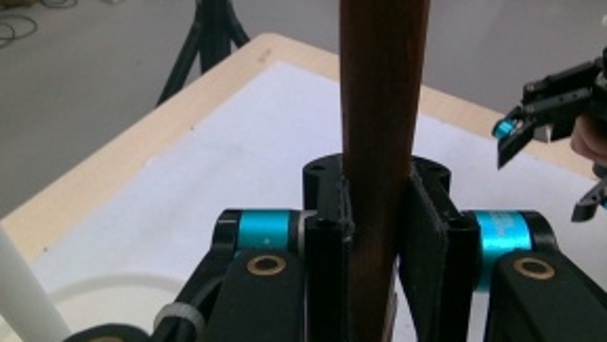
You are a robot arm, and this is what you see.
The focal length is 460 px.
Prompt: For this photo, is the surface at x=456, y=229 or the tripod leg at x=213, y=3 closer to the camera?
Response: The surface at x=456, y=229.

Prompt: From where this photo was taken, how far away is the surface at x=591, y=19 (feet)?
Response: 8.6 ft.

Prompt: Find the distance between the surface at x=177, y=1 and the camera. Answer in feet.
Response: 7.2 ft.

Prompt: Is the surface at x=458, y=315 less than 0.11 ft out from the lens? Write 1 for yes and 0 for no.
Response: 0

